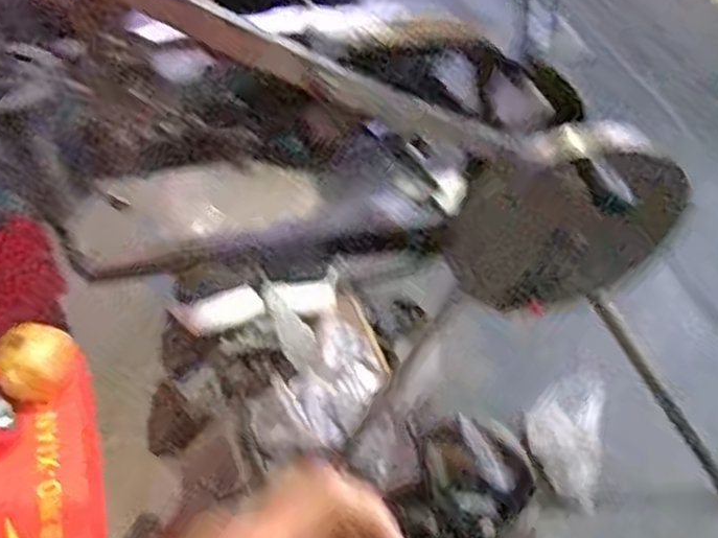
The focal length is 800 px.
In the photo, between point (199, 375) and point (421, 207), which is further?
point (199, 375)

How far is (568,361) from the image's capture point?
2.946 ft

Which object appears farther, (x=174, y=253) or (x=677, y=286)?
(x=677, y=286)

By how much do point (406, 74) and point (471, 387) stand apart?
0.50 m

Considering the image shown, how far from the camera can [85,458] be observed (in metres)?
0.78

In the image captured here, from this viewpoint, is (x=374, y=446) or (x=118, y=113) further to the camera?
(x=374, y=446)

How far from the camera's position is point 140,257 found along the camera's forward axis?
1.834 feet

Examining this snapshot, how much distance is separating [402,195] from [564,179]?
12.0 cm

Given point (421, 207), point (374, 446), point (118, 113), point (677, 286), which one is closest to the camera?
point (118, 113)

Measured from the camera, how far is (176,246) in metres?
0.56

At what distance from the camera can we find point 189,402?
878mm

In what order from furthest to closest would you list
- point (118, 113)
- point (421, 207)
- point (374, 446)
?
point (374, 446) > point (421, 207) > point (118, 113)

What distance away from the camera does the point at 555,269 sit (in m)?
0.63

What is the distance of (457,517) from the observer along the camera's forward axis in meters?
0.80

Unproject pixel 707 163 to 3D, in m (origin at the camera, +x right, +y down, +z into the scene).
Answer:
(0.615, -0.188, 1.437)

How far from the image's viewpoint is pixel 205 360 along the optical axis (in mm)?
873

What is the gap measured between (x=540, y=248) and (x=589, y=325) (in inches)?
11.83

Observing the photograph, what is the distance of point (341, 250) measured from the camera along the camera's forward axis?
621 millimetres

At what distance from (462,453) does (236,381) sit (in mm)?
251

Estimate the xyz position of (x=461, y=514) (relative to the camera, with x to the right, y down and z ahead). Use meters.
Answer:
(0.100, 0.241, 0.798)

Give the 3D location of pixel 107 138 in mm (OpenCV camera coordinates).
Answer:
(-155, -80, 485)

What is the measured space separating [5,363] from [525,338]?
0.54 m

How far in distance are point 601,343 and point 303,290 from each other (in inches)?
13.18
